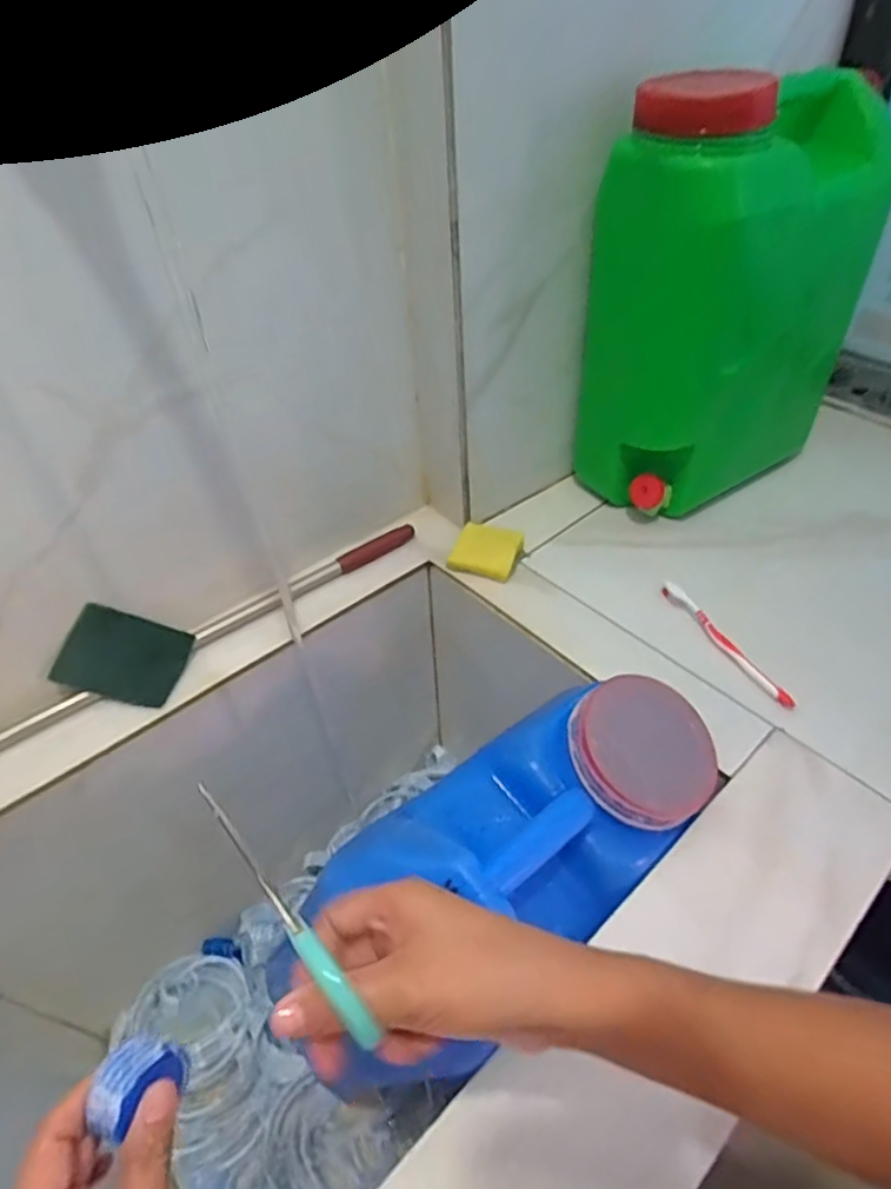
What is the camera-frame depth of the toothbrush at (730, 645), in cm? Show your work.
Edges: (663, 584), (793, 710)
True size parallel to the image plane ~ 18.1 cm
Apparent size = sqrt((793 - 663)**2 + (710 - 584)**2) = 181 px
Focal length ~ 680 px
Depth = focal length * true size / apparent size = 680 * 18.1 / 181 = 68.0 cm
